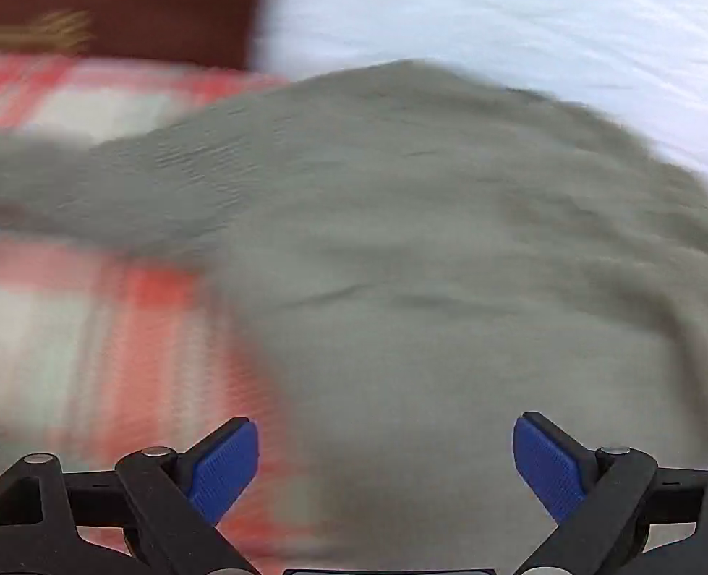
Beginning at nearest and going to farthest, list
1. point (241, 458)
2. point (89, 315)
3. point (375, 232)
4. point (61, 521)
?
1. point (61, 521)
2. point (241, 458)
3. point (89, 315)
4. point (375, 232)

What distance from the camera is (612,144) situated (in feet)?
1.49

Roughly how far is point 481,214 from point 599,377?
0.13 metres

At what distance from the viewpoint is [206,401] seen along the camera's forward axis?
0.778ft

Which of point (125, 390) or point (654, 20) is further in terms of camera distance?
point (654, 20)

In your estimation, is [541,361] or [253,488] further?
[541,361]

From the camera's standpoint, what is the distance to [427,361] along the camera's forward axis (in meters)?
0.26

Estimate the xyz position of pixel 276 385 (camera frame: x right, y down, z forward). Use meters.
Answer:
(-0.036, 0.045, 0.249)

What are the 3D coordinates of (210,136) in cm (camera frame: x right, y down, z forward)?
(-9.7, -10.1, 34.6)

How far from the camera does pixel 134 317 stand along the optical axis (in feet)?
0.84

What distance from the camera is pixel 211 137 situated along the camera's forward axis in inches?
13.56

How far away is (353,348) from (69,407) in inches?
5.43

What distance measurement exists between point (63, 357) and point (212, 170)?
152 mm

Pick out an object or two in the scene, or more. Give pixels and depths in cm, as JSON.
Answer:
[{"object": "plaid blanket", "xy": [27, 333], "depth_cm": 23.4}]

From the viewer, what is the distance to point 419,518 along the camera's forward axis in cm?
21.1

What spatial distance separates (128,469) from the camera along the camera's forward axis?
3.46 inches

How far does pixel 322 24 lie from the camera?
1.419 ft

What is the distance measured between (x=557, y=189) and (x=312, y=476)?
0.28 m
